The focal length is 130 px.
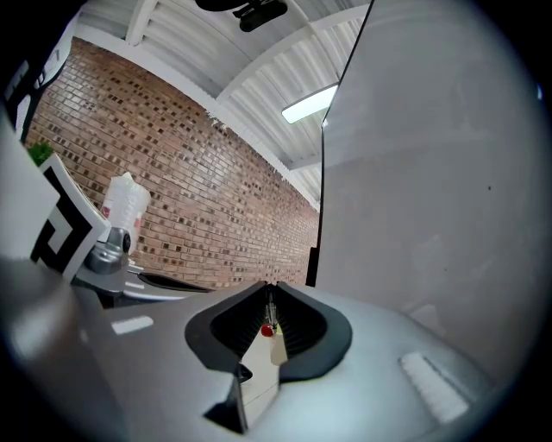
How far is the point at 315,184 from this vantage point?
315.8cm

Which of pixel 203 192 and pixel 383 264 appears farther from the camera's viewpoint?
pixel 203 192

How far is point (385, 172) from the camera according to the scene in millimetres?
153

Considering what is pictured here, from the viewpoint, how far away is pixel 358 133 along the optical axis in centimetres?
23.0

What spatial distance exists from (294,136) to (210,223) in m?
1.835

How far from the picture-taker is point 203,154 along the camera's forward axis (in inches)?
45.06

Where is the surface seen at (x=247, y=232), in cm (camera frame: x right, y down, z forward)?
(-33.7, 17.3, 156.5)

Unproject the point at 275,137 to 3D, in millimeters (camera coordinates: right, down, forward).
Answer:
(2, -1358, 1982)

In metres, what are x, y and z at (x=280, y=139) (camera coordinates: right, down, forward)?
(0.089, -1.342, 2.009)

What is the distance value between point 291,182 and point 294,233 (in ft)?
3.239

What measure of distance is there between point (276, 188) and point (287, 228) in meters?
0.711

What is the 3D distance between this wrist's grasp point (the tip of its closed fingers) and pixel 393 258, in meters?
0.151

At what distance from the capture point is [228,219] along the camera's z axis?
1369 mm

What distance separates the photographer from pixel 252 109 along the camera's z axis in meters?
1.508

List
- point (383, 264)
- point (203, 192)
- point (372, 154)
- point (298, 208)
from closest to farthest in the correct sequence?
point (383, 264) < point (372, 154) < point (203, 192) < point (298, 208)

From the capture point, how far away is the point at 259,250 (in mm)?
1687

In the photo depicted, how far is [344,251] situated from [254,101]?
204.9cm

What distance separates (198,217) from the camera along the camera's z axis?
1.106 meters

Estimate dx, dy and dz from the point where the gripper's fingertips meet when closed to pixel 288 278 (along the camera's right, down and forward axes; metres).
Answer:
(0.237, 1.007, 2.068)

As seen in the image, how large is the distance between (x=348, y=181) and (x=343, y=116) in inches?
8.96

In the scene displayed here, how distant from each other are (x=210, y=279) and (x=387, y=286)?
4.554 feet

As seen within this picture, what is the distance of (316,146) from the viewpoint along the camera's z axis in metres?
2.039

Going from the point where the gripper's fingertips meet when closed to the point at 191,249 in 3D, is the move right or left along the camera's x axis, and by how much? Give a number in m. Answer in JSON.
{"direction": "left", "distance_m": 0.742}

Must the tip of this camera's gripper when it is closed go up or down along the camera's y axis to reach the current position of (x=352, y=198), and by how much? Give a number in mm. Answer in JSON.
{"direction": "up", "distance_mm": 95}

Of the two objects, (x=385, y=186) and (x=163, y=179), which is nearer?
(x=385, y=186)

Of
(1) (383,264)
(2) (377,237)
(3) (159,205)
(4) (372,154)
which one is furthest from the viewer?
(3) (159,205)

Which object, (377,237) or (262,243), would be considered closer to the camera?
(377,237)
